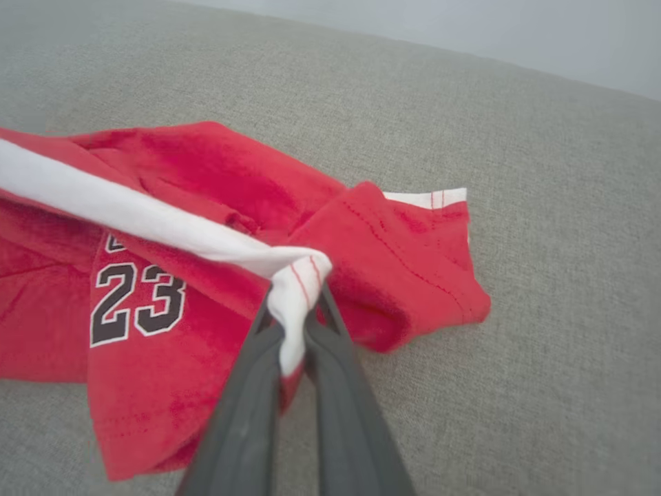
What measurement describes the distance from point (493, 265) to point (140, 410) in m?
0.160

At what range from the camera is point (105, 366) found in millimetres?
106

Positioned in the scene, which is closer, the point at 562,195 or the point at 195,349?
the point at 195,349

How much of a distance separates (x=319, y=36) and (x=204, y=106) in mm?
140

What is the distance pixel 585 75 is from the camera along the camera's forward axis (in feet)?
1.330

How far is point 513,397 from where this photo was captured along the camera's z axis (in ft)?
0.456

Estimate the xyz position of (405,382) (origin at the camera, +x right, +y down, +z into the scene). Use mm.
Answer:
(30, 55, 140)

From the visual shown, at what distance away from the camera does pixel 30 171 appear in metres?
0.123

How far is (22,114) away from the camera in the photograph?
0.695 feet

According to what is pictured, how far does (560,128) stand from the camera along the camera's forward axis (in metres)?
0.238

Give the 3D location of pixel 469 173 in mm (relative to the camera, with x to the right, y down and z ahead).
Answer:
(82, -44, 203)

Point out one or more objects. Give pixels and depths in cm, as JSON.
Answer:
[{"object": "garment", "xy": [6, 275], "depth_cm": 14.1}]

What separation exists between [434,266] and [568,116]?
0.202 meters

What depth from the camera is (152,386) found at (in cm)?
10.3

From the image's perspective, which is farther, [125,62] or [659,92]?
[659,92]

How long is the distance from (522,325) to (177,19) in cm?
36.7

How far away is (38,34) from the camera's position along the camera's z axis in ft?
0.899

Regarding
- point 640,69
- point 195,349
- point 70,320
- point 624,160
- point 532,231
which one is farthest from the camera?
point 640,69
